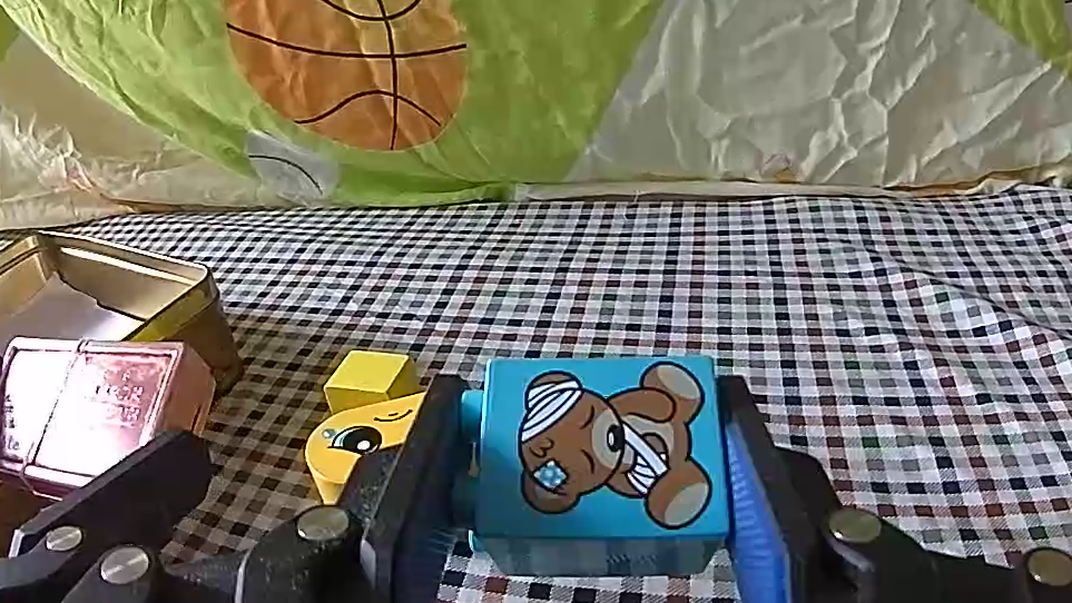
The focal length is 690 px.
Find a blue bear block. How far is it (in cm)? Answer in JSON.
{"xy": [597, 457], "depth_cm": 9.9}
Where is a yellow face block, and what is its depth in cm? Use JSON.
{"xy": [337, 442], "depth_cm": 20.1}
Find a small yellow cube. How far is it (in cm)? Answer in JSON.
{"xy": [367, 376], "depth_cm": 24.0}
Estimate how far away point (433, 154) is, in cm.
41.3
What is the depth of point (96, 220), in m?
0.47
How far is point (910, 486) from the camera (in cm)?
20.2
